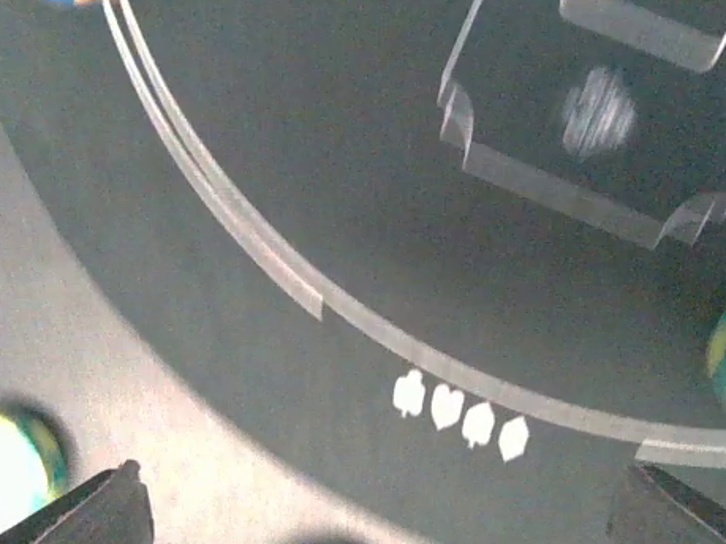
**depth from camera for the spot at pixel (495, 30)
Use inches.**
About 6.8in.

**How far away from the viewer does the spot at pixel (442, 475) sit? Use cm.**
The depth is 17.9cm.

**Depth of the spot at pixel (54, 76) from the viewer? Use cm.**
Its depth is about 18.5cm.

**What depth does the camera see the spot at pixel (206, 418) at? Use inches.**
Estimated at 7.4in.

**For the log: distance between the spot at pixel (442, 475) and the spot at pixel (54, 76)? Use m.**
That's roughly 0.165m.

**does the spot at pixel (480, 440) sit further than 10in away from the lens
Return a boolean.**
false

